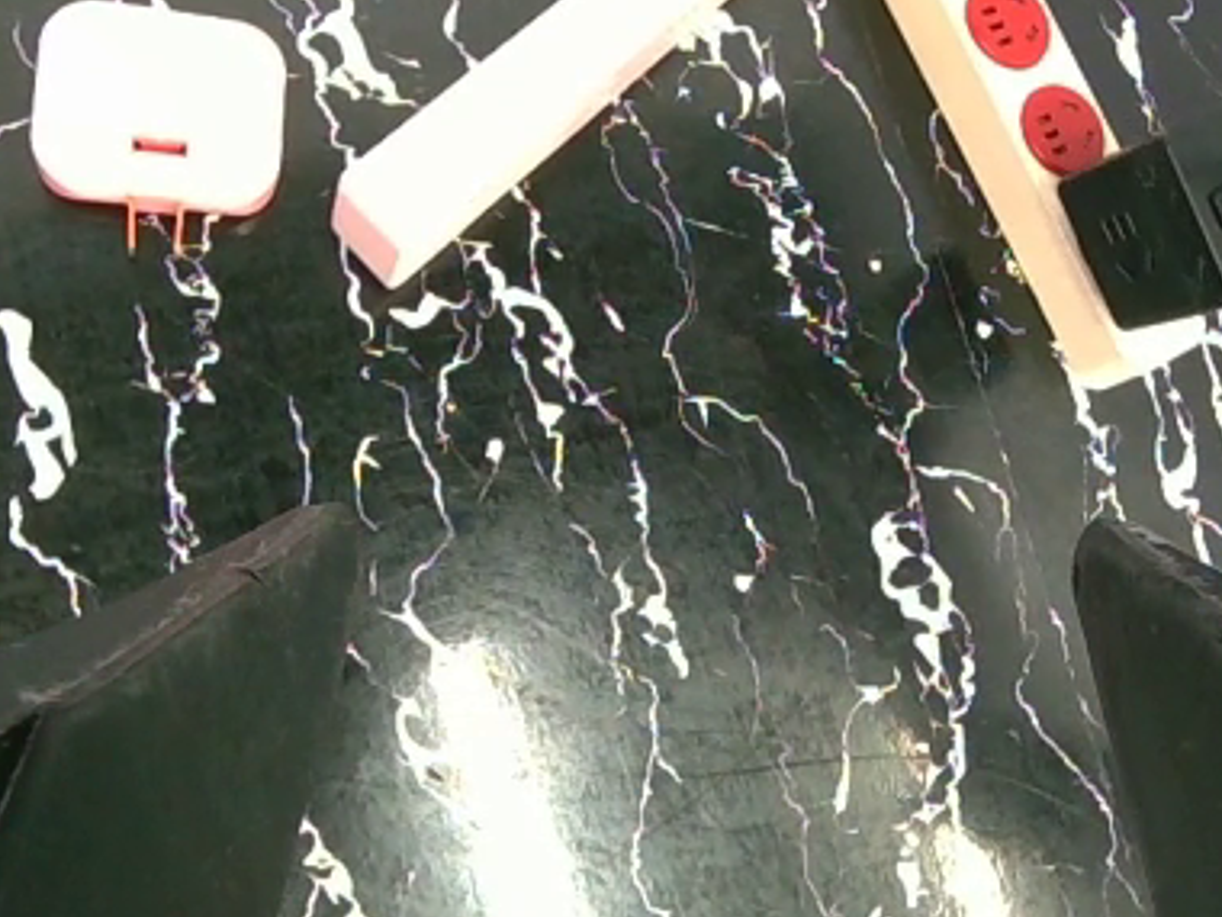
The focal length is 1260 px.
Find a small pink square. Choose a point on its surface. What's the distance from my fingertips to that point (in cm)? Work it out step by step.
Where the fingertips would meet: at (718, 551), depth ≈ 14.9 cm
Small pink square: at (159, 111), depth ≈ 35.1 cm
Ahead = object depth - fingertip depth = 35.1 - 14.9 = 20.2 cm
Right of the fingertips ≈ -16.0 cm
Down from the fingertips ≈ -9.7 cm
Straight-line distance = sqrt(ahead^2 + right^2 + down^2) = sqrt(20.2^2 + (-16.0)^2 + (-9.7)^2) = 27.5 cm
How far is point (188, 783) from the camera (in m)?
0.10
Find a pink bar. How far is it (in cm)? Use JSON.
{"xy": [574, 59], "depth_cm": 37.7}
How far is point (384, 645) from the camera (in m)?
0.36
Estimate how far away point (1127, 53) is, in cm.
52.8
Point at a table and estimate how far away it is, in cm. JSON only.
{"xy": [667, 667], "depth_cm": 39.0}
